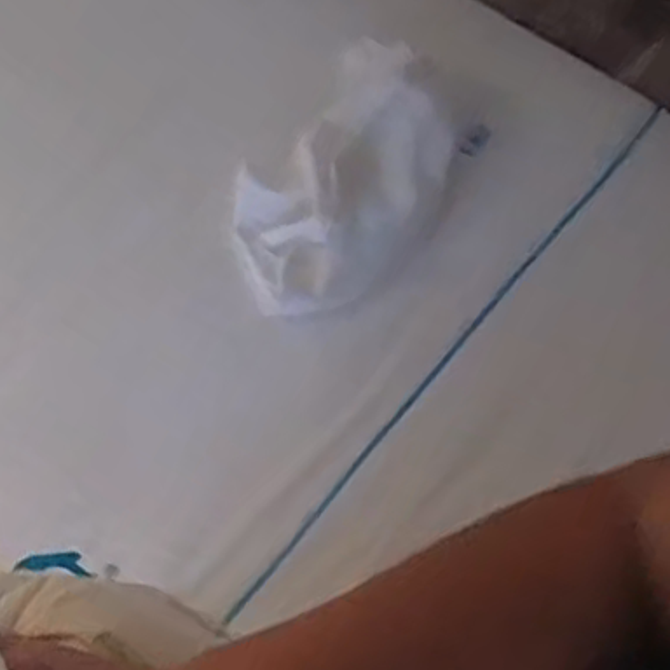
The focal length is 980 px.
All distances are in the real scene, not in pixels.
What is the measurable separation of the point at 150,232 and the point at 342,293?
202 millimetres

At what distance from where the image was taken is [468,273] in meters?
1.050

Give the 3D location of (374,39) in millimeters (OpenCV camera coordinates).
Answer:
(43, -322, 1059)

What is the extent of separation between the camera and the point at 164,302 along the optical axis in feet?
3.164

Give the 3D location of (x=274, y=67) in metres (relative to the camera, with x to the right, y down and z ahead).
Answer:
(-0.059, -0.266, 0.960)

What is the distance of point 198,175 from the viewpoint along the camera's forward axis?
0.988 m

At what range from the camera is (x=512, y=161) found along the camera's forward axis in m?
1.070

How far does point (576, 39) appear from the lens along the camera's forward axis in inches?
70.17

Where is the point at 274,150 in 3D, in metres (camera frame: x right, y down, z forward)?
(-0.060, -0.185, 0.978)

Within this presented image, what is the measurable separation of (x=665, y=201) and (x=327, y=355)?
43.2 cm

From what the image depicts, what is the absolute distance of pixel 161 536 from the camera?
0.901 meters

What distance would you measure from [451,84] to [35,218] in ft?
1.474

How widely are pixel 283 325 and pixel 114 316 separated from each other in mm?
166

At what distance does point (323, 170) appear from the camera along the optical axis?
3.208ft

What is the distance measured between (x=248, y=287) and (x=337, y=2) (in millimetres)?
390

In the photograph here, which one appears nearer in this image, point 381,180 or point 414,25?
point 381,180

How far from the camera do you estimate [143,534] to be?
89.6 centimetres

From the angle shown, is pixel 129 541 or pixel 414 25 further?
pixel 414 25

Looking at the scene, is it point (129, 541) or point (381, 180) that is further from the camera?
point (381, 180)

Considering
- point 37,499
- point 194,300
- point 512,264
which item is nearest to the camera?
point 37,499

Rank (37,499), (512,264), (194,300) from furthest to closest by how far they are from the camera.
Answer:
1. (512,264)
2. (194,300)
3. (37,499)

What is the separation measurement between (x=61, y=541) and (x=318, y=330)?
0.312 meters

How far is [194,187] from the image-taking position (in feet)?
3.218
